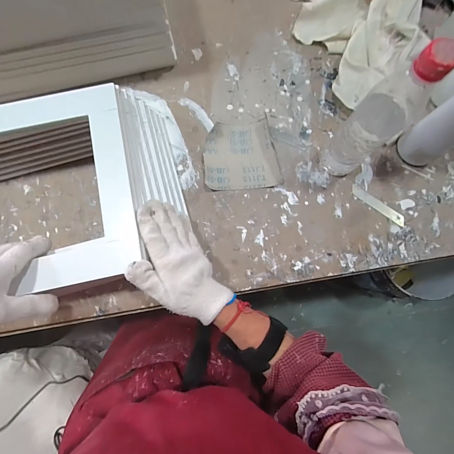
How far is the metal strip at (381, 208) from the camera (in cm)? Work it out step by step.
Edges: (352, 188), (404, 223)
Real size ~ 10.6 cm
Size in pixels = sqrt((404 - 352)**2 + (223 - 188)**2) = 63 px
Focal length ~ 260 px
Depth = focal length * real size / size in pixels = 260 * 10.6 / 63 = 43.7 cm
